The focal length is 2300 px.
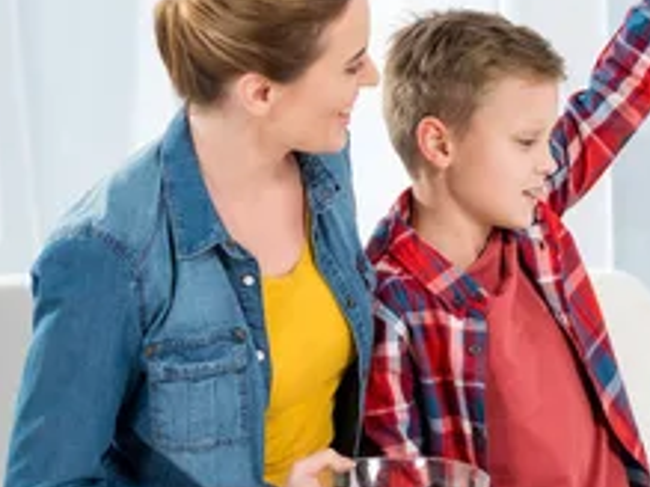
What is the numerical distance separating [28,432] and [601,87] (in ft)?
2.59

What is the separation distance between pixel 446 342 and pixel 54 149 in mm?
919

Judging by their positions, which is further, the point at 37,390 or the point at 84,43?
the point at 84,43

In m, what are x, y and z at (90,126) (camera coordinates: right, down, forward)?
(-0.30, -0.15, 2.94)

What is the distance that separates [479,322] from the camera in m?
2.15

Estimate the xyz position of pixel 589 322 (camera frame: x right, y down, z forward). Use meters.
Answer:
(0.26, 0.08, 2.23)

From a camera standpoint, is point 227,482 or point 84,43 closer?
point 227,482

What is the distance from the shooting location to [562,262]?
89.0 inches

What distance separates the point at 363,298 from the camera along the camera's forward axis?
2047mm

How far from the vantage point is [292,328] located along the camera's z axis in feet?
6.52

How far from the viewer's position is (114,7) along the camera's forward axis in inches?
115

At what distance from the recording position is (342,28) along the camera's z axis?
196 centimetres

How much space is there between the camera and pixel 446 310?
215 cm

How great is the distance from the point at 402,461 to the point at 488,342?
0.33 m

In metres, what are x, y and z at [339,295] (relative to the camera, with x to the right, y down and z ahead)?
(0.01, 0.05, 2.03)

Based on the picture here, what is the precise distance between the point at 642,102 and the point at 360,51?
47 cm

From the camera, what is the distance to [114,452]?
196 cm

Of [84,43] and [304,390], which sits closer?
[304,390]

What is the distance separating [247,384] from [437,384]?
0.27m

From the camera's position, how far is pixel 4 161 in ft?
9.28

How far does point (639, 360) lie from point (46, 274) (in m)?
1.02
